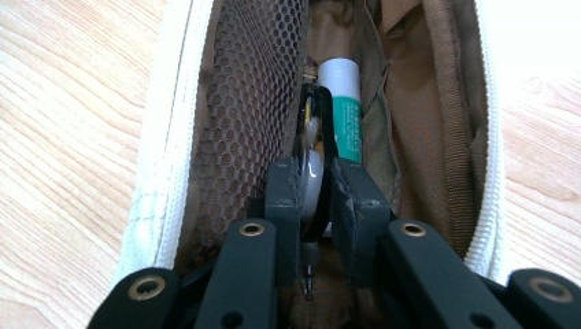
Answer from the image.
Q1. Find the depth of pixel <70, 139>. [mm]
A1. 184

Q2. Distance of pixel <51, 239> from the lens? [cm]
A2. 16.5

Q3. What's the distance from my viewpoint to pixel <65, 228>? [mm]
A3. 167

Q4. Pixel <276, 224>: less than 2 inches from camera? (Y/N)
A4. N

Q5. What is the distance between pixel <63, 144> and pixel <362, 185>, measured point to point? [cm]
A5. 19.0

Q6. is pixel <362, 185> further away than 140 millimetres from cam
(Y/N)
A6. N

